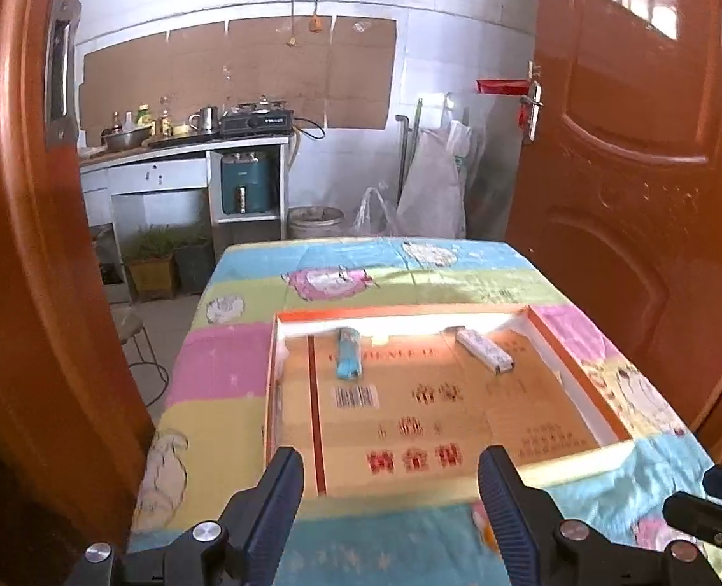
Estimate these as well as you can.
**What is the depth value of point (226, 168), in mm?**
Around 1662 millimetres

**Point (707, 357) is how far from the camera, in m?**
Around 0.472 metres

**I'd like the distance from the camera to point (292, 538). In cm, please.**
Around 22.0 centimetres

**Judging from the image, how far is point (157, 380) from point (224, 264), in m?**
Around 0.928 metres

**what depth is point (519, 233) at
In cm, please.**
Around 111.6 centimetres

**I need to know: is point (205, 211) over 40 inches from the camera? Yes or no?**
Yes

